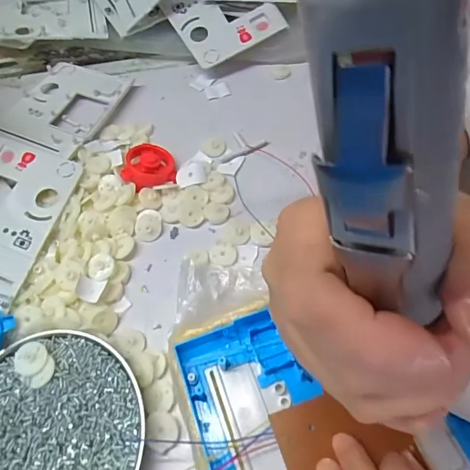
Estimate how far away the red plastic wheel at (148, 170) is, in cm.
42.5
